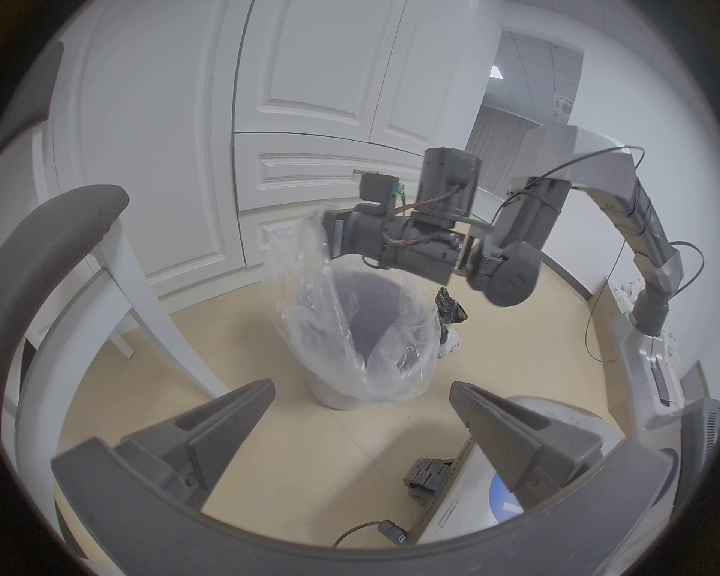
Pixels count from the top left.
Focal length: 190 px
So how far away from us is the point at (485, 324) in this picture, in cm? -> I'd estimate 68.2 centimetres.
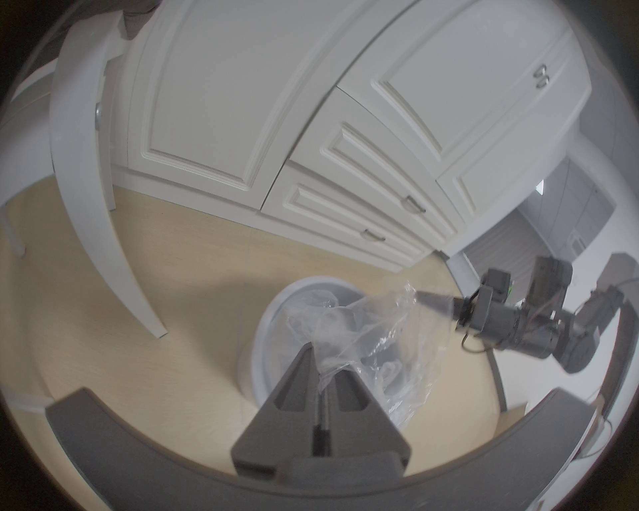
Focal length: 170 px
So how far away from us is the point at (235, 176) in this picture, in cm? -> I'd estimate 38.0 centimetres.
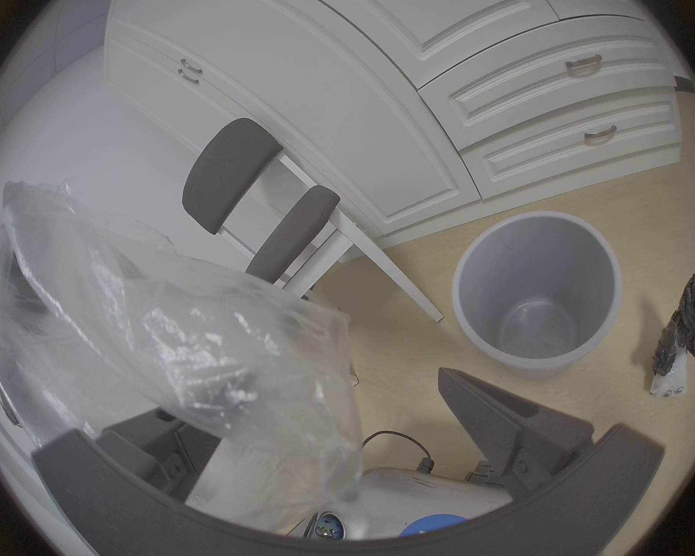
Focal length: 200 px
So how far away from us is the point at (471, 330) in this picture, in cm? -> I'd estimate 22.6 centimetres.
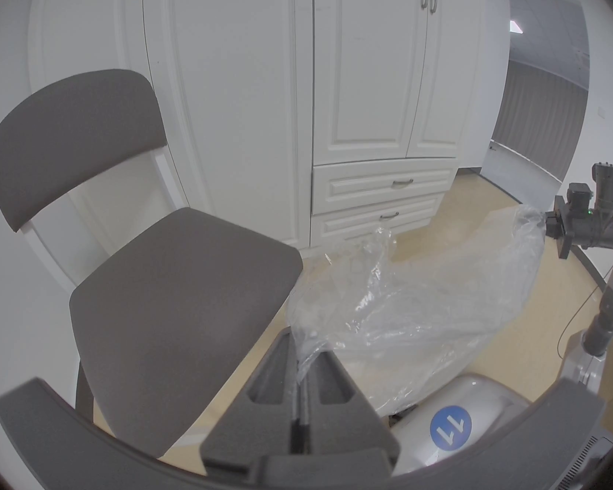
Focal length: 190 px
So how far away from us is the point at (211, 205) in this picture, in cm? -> I'd estimate 54.9 centimetres.
